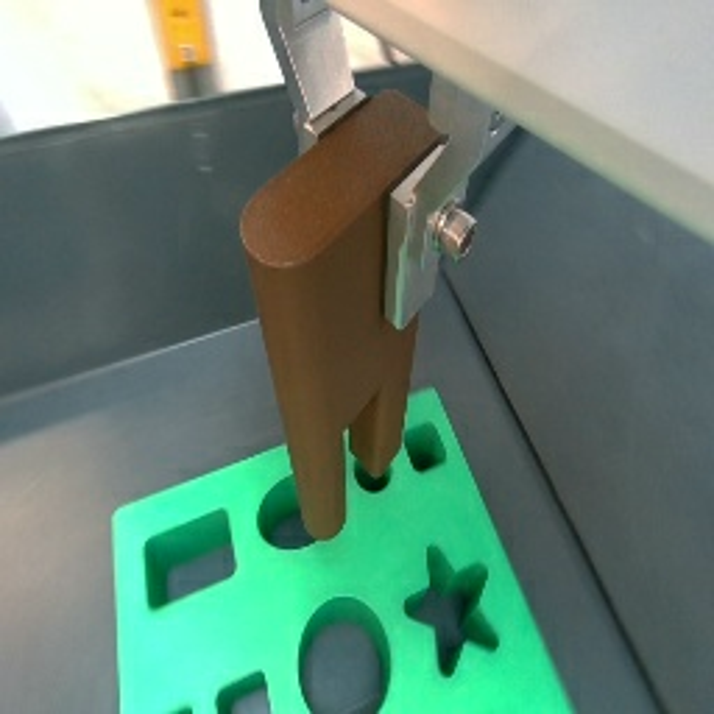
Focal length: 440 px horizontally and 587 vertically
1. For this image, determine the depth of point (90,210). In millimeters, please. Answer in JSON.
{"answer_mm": 322}
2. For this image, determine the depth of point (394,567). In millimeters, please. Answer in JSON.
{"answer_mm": 269}
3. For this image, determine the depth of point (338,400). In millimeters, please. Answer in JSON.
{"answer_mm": 147}
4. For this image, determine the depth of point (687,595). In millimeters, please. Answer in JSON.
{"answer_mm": 279}
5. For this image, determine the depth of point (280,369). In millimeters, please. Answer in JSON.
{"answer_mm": 130}
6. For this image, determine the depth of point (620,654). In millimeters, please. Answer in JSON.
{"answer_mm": 299}
